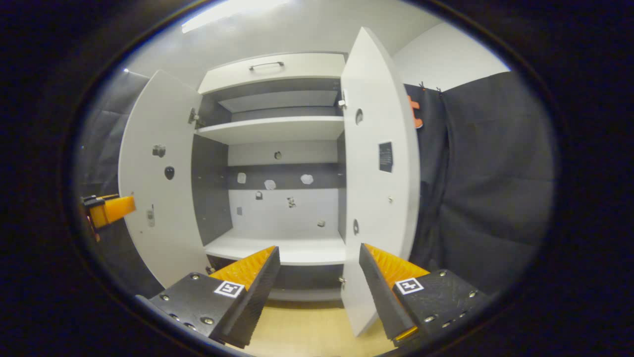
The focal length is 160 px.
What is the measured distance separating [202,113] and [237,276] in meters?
0.561

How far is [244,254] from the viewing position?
0.449 m

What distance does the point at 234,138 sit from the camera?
523 mm

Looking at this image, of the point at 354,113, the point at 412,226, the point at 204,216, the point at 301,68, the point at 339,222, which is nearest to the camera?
the point at 412,226

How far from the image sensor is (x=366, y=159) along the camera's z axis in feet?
0.856

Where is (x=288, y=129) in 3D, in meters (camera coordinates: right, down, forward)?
(-0.092, -0.195, 0.479)

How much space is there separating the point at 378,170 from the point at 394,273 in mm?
164

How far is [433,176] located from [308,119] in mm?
892

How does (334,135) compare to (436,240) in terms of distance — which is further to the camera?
(436,240)

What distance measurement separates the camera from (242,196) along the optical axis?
2.176ft

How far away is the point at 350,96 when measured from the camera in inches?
12.54

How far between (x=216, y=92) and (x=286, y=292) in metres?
0.999

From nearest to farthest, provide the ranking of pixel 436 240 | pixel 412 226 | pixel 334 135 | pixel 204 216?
pixel 412 226 → pixel 204 216 → pixel 334 135 → pixel 436 240

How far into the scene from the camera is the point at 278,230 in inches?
27.27

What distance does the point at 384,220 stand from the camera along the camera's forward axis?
197mm

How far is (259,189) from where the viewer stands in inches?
26.45

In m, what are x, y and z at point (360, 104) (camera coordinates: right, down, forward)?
(0.082, -0.169, 0.261)

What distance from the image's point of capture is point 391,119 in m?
0.166

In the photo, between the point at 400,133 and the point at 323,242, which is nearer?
the point at 400,133

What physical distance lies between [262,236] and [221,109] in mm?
653

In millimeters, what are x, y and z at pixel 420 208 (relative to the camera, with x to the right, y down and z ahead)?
(675, 189, 869)

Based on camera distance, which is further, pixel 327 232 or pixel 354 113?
pixel 327 232

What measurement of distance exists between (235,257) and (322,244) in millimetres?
348
